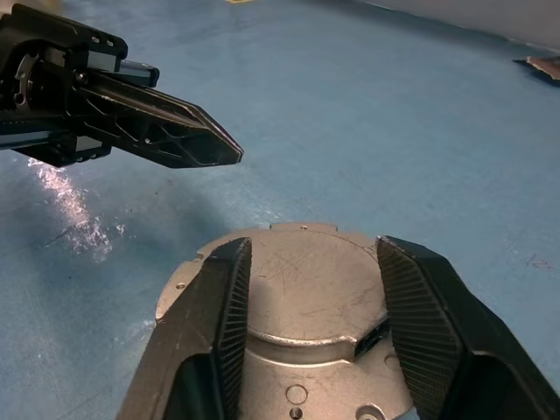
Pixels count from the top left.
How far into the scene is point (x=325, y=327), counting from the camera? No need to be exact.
9 centimeters

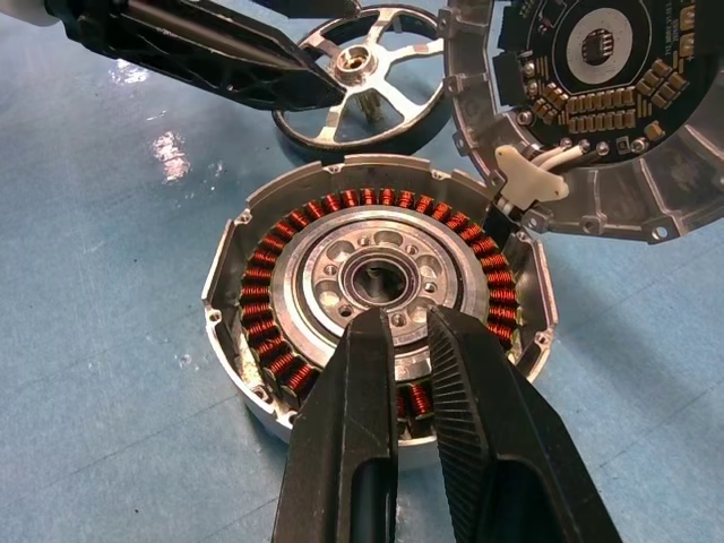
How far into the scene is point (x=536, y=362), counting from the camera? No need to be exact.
11 centimeters

